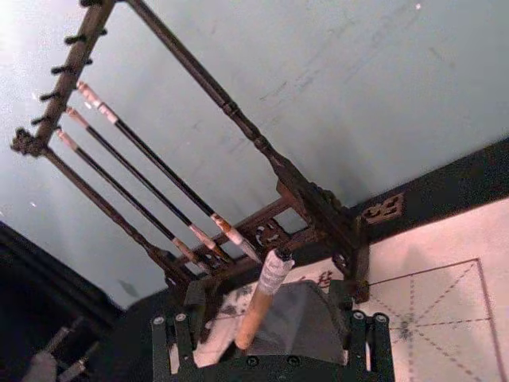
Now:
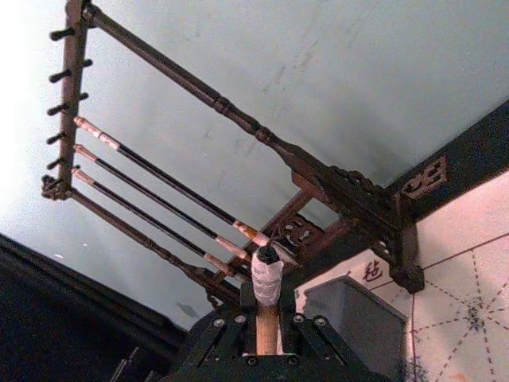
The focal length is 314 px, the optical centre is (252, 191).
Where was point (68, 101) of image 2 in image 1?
[74, 64]
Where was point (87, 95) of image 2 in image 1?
[91, 61]
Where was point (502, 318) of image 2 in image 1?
[425, 331]
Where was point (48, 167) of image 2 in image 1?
[32, 123]
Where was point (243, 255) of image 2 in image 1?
[212, 246]
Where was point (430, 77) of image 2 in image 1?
[406, 125]
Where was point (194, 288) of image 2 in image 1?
[144, 267]
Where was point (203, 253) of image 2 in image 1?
[173, 237]
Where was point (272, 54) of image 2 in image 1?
[277, 69]
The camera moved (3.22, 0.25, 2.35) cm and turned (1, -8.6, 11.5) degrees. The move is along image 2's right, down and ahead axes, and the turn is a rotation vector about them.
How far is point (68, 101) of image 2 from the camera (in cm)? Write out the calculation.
In image 1: (74, 64)
Lens distortion: small
With the camera's turn undone = (74, 64) rotated by (-1, 8.6, -11.5) degrees = (113, 110)
Disparity in x = 113 - 68 = 45 px
Pixels from centre = 113 - 252 = -139 px
Depth = (focal length * move right - pixels from centre * move ahead) / disparity = (314 * 3.22 - (-139) * 2.35) / 45 = (1011.08 - (-326.65)) / 45 = 1337.73 / 45 = 29.7 cm
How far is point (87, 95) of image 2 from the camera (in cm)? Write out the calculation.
In image 1: (91, 61)
Lens distortion: small
With the camera's turn undone = (91, 61) rotated by (-1, 8.6, -11.5) degrees = (127, 103)
Disparity in x = 127 - 87 = 40 px
Pixels from centre = 127 - 252 = -125 px
Depth = (focal length * move right - pixels from centre * move ahead) / disparity = (314 * 3.22 - (-125) * 2.35) / 40 = (1011.08 - (-293.75)) / 40 = 1304.83 / 40 = 32.6 cm
